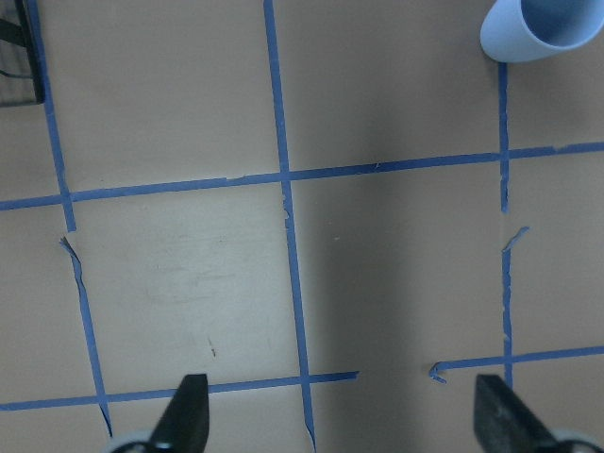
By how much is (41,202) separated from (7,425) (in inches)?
10.87

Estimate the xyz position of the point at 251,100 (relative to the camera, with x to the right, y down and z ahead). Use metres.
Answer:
(-0.058, -0.134, 0.466)

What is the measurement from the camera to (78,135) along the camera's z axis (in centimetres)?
46.8

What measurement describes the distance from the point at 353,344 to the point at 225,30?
0.374m

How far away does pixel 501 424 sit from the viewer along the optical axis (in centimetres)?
12.6

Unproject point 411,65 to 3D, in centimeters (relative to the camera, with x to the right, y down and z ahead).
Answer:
(11.2, -17.0, 46.3)

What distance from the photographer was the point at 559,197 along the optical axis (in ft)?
1.602

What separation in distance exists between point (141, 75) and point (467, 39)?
1.137 feet

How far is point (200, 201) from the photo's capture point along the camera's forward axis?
481 mm

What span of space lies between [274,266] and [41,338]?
28.3 centimetres

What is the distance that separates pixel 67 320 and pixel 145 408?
13.8 cm

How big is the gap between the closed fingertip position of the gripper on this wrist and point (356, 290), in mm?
344

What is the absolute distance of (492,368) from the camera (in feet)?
1.703

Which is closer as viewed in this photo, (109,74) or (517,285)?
(109,74)

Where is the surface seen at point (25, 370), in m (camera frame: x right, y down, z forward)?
(-0.328, 0.169, 0.508)

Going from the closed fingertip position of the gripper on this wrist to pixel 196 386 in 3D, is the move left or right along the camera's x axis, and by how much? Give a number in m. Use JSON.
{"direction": "left", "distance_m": 0.046}

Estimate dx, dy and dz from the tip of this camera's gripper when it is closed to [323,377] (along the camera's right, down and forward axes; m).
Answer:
(0.008, 0.122, 0.357)

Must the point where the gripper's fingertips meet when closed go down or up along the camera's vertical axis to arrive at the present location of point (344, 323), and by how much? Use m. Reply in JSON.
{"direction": "down", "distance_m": 0.055}

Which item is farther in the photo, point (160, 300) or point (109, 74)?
point (160, 300)

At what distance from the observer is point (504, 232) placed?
493 millimetres

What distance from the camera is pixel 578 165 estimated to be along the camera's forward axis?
0.483 meters

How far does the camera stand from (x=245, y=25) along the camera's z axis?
453mm

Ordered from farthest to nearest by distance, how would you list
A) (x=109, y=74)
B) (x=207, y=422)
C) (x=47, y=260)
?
(x=47, y=260), (x=109, y=74), (x=207, y=422)

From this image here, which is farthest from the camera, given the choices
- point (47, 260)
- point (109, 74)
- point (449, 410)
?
point (449, 410)

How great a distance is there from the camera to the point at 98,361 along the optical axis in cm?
50.8

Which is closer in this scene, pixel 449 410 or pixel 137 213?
pixel 137 213

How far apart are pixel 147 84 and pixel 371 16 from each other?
245 mm
